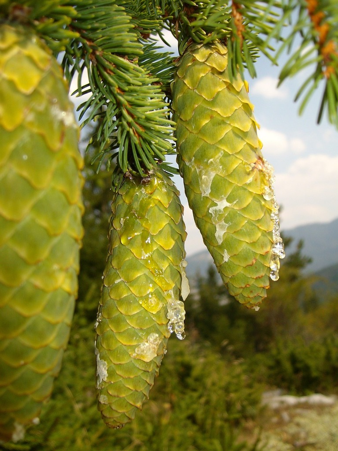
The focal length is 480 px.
Query: How far does the camera sit from the resin droplet at 275,220? A rough figure will do. Spell it out.
Result: Twenty-one centimetres
Query: Measure the green pine cone at 226,172 to the resin droplet at 275,220, straight line. A rough figure will do. Spell it out.
Result: Three centimetres
Query: How far does the green pine cone at 226,172 lie from the point of view of this shot? A rough figure will do. Spell it out.
Result: Nineteen centimetres
